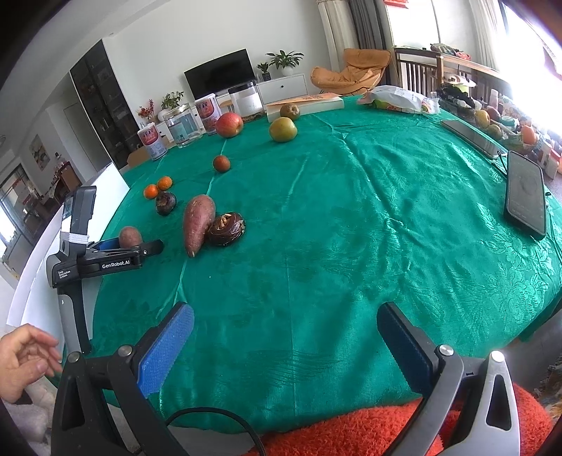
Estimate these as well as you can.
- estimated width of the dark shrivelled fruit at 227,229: 0.05 meters
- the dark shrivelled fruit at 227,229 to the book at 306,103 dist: 0.44 meters
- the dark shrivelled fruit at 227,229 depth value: 0.23 meters
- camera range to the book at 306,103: 0.48 meters
